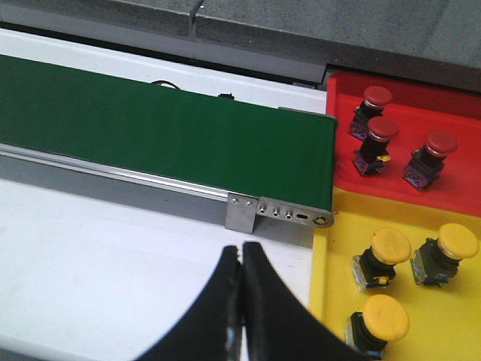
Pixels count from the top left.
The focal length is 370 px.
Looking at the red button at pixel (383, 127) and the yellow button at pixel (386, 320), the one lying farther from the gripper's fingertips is the red button.
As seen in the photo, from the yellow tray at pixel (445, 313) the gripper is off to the left.
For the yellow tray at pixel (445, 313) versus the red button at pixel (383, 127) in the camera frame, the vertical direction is down.
